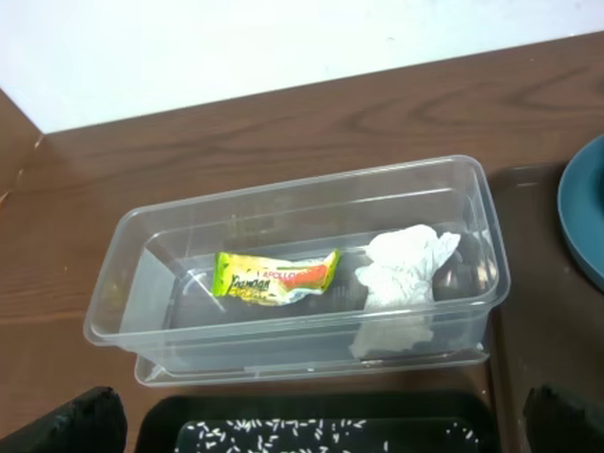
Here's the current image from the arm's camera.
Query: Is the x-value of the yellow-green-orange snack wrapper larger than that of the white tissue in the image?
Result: no
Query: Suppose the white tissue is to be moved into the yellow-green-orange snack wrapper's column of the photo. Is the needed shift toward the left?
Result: yes
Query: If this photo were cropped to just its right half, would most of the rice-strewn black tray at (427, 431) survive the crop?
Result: yes
